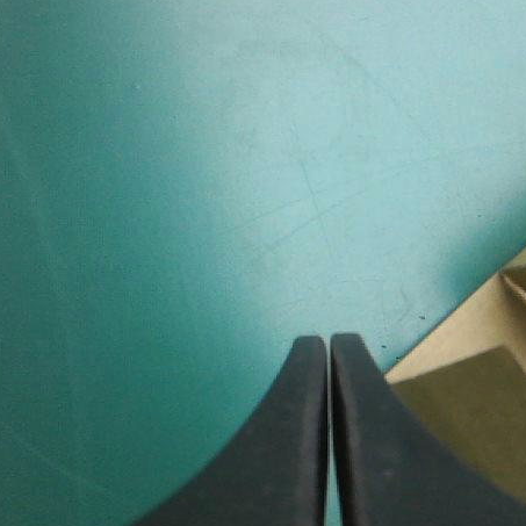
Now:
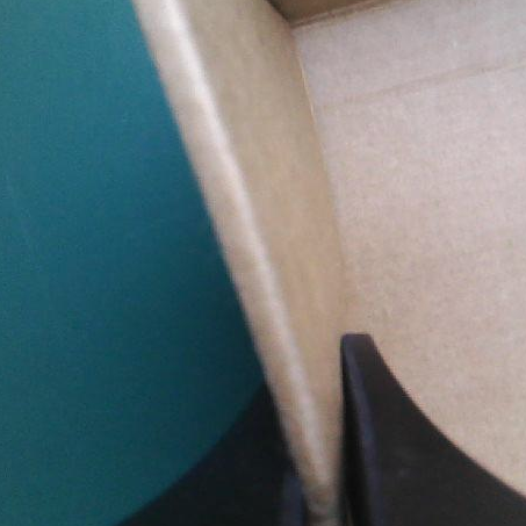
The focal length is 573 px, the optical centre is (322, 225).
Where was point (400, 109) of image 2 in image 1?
[494, 130]
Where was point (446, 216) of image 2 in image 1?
[521, 176]
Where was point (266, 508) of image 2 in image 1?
on the gripper
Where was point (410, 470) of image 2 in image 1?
on the gripper
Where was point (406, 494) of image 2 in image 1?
on the gripper
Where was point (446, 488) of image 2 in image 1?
on the gripper
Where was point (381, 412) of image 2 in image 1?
on the gripper
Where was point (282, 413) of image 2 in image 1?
on the gripper
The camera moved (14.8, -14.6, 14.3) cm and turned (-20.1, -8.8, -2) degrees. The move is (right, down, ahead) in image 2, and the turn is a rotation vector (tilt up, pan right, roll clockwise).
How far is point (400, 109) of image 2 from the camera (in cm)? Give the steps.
Same point in image 1: (494, 130)
Lens distortion: small
With the camera's turn undone = (494, 130) rotated by (20.1, 8.8, 2) degrees = (636, -105)
Shift in x = 636 − 400 = 236 px
Pixels from centre = 636 − 322 = 314 px
Depth = (focal length × move right − pixels from centre × move ahead) / shift = (573 × 14.8 − 314 × 14.3) / 236 = (8480.4 − 4490.2) / 236 = 3990.2 / 236 = 16.9 cm
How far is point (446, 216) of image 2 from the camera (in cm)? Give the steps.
Same point in image 1: (521, 176)
Lens distortion: small
With the camera's turn undone = (521, 176) rotated by (20.1, 8.8, 2) degrees = (659, -44)
Shift in y = -44 − 216 = -260 px
Pixels from centre = -44 − 225 = -269 px
Depth = (focal length × move down − pixels from centre × move ahead) / shift = (573 × (-14.6) − (-269) × 14.3) / (-260) = (-8365.8 − (-3846.7)) / (-260) = -4519.1 / (-260) = 17.4 cm
